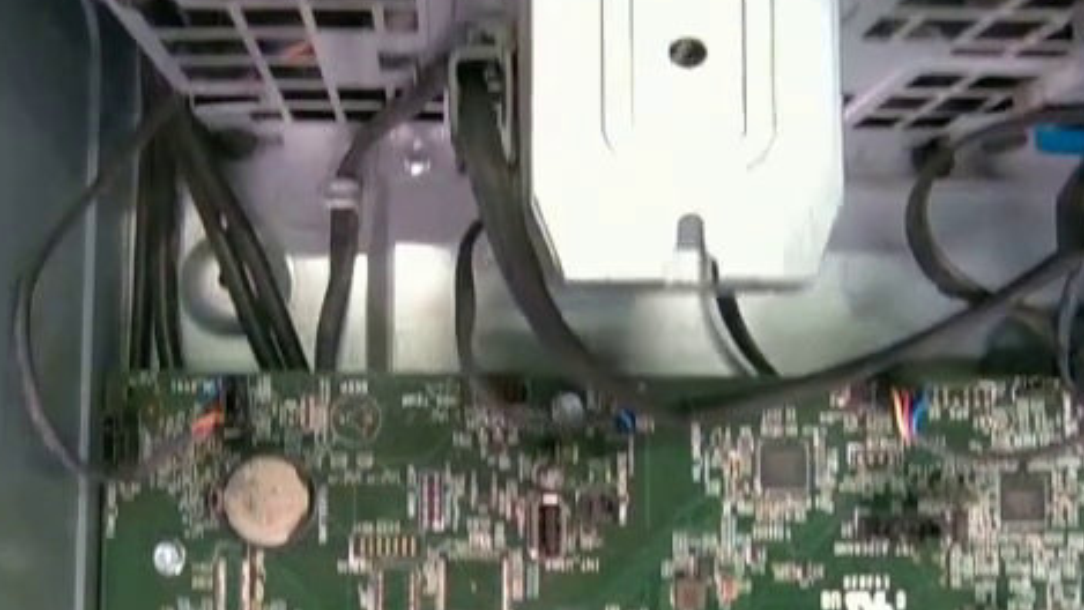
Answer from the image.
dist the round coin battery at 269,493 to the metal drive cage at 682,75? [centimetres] about 12.9 cm
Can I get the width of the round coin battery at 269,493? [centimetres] about 2.2 cm
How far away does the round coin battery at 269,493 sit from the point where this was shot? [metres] about 0.213 m
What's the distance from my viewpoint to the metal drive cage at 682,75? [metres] about 0.142 m
